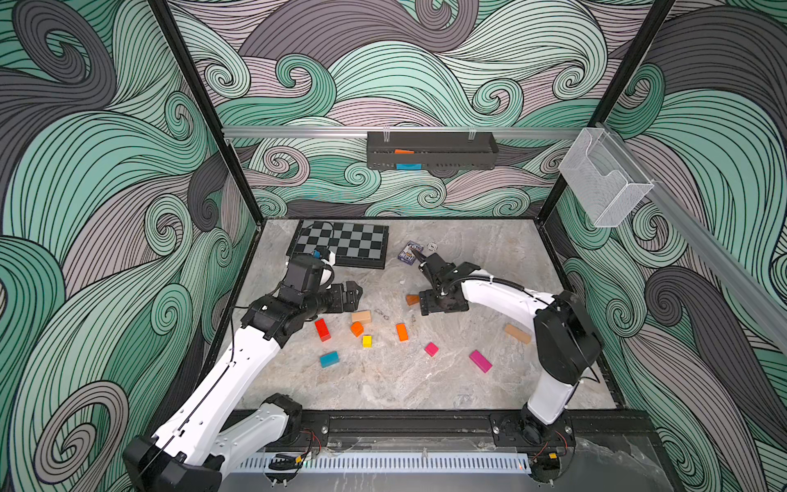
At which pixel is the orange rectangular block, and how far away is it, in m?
(401, 329), 0.924 m
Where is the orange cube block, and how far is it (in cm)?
(357, 328), 91.0 cm
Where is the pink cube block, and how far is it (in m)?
(431, 349), 0.886 m
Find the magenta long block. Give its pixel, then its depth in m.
(482, 363), 0.858 m
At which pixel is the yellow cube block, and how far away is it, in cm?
(367, 341), 87.9 cm
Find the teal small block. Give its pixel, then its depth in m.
(326, 360), 0.868 m
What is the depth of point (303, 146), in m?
1.032
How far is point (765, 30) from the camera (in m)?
0.540
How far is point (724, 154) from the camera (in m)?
0.599
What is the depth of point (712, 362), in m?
0.624
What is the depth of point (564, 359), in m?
0.468
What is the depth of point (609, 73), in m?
0.841
